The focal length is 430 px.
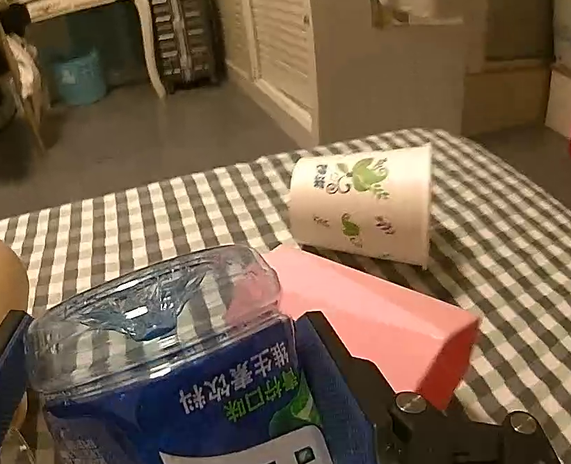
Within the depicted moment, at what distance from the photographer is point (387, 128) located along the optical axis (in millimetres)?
1372

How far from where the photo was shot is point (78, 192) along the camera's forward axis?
1375 millimetres

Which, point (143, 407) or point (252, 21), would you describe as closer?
point (143, 407)

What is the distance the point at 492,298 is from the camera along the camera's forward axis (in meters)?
0.229

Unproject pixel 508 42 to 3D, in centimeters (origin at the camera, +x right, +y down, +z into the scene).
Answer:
(94.6, -70.6, 143.3)

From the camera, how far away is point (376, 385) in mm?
85

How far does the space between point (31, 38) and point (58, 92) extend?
15.46 inches

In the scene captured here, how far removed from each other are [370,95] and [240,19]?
0.930 meters

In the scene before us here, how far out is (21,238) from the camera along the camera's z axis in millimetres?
279

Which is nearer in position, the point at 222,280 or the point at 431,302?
the point at 222,280

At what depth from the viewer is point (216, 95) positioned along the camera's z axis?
2083 mm

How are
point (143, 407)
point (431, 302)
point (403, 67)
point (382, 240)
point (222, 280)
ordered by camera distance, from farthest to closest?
point (403, 67) → point (382, 240) → point (431, 302) → point (222, 280) → point (143, 407)

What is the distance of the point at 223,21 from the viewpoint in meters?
2.119

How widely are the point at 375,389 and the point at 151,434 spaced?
45 mm

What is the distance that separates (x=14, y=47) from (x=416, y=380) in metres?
1.859

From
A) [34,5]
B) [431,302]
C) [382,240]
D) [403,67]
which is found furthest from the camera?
[34,5]

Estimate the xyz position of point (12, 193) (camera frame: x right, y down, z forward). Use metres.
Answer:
(-1.033, -0.144, 1.395)

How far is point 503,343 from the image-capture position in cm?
20.2

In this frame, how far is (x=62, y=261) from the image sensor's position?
0.852ft

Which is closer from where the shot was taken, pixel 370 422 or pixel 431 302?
pixel 370 422

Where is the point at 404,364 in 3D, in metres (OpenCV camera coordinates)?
(0.039, 0.040, 0.126)

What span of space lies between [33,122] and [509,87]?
2.025 metres

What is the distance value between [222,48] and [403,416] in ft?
8.063
